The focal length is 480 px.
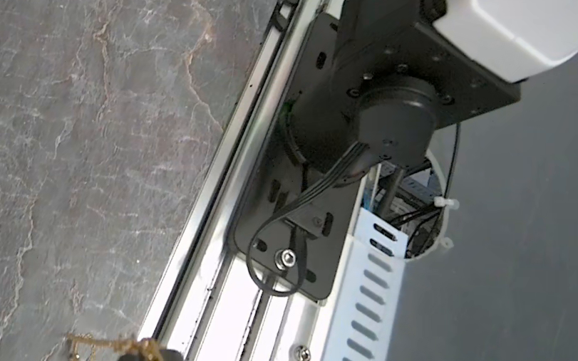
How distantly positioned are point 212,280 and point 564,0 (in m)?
0.21

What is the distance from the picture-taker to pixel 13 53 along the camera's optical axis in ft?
0.87

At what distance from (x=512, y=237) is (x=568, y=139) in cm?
12.0

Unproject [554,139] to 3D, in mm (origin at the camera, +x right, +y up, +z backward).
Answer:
(207, 37, -479)

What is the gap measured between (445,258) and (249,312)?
151 millimetres

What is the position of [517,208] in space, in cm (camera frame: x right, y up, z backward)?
(16.1, -1.5, -43.3)

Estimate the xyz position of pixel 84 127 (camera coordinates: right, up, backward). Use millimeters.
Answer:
(-126, 30, -277)

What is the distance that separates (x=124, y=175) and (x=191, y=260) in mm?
63

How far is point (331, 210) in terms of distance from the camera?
0.34 meters

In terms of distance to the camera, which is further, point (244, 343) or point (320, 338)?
point (320, 338)

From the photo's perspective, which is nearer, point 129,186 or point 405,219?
point 129,186

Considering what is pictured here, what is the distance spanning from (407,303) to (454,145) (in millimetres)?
129

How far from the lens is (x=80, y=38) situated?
0.29 m

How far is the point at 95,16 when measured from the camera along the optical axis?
0.30 meters

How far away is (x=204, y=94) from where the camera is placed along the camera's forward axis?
12.90 inches

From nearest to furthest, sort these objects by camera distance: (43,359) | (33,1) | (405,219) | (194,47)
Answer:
(43,359), (33,1), (194,47), (405,219)

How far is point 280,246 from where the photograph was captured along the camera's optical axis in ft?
1.03

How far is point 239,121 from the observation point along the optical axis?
13.25 inches

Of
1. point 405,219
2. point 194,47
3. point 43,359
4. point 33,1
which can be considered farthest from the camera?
point 405,219

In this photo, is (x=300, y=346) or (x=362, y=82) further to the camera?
(x=300, y=346)

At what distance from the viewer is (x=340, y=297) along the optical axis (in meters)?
0.33

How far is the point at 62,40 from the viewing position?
0.28 meters

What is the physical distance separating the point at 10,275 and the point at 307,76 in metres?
0.24
